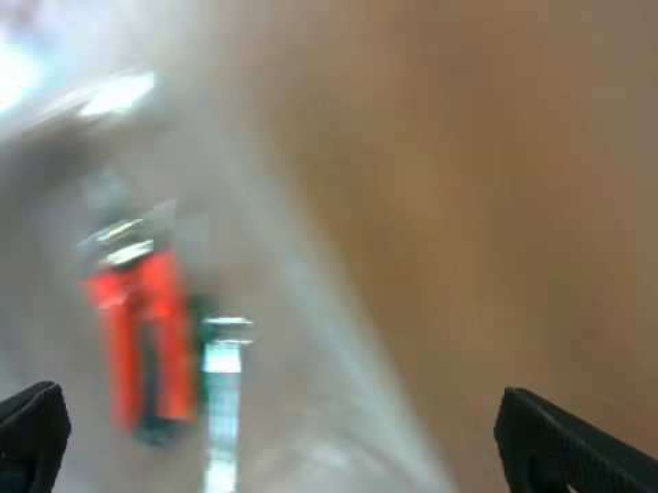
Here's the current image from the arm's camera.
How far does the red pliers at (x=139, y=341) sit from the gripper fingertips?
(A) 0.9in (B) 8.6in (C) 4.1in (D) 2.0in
B
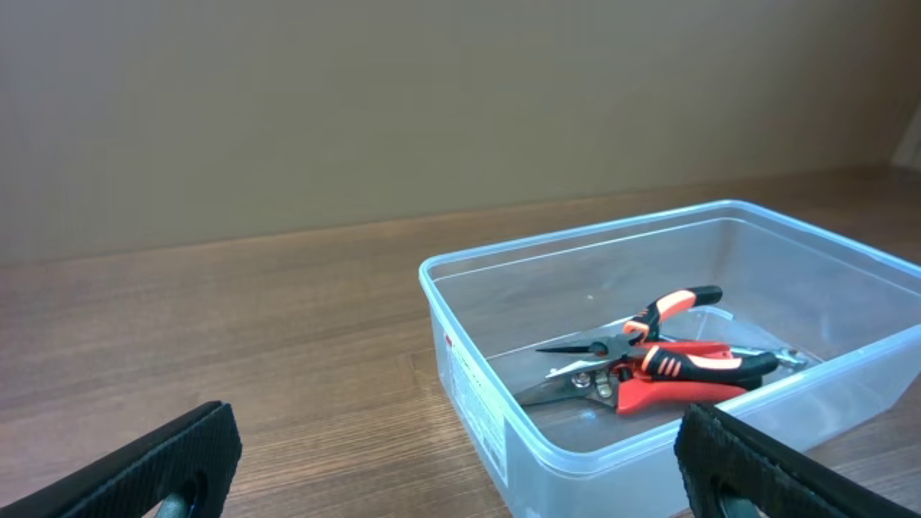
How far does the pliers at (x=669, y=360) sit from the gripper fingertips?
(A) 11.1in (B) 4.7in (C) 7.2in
A
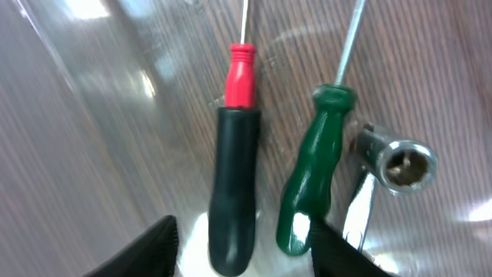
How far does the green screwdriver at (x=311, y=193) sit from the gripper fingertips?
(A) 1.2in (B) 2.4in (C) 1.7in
A
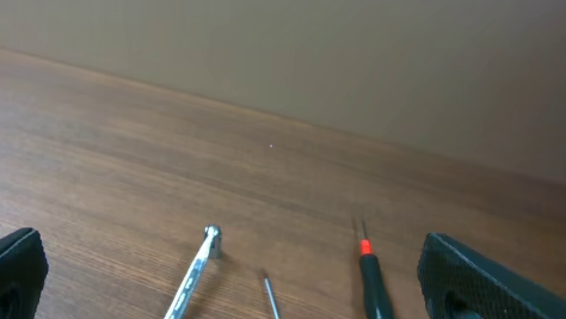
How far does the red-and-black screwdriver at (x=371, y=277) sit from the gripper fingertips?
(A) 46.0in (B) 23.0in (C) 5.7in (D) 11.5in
D
